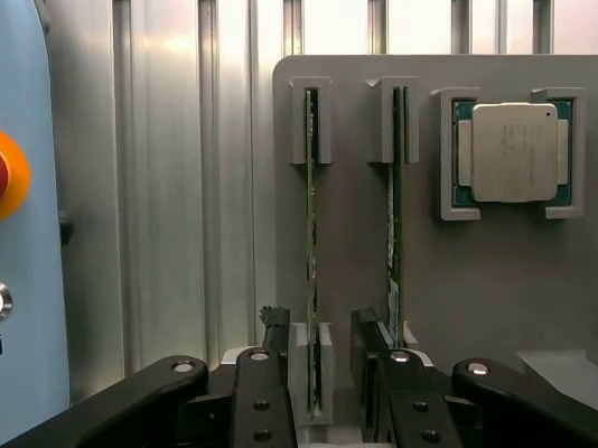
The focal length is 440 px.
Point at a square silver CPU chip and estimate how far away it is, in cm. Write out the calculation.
Pixel: (513, 133)
Opposite edges: (513, 202), (515, 103)
Apparent span = √((515 − 513)² + (202 − 103)²) = 99 px
Actual span ≈ 4.3 cm
Distance from the camera = focal length × actual span / apparent span = 440 × 4.3 / 99 = 19.1 cm
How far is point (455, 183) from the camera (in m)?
0.194
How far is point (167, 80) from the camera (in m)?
0.208
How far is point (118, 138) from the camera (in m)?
0.210
